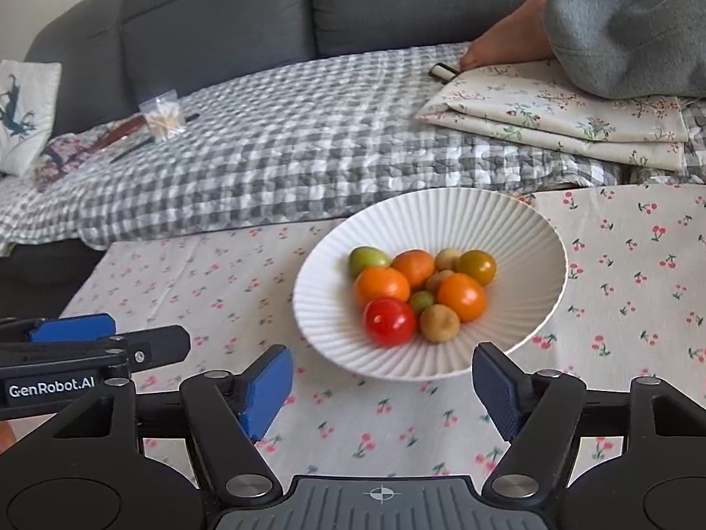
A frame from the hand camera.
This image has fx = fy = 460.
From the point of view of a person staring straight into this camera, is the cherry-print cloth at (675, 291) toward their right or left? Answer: left
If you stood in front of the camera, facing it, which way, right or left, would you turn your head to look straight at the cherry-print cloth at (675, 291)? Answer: left
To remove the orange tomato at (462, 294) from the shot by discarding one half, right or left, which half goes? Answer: right
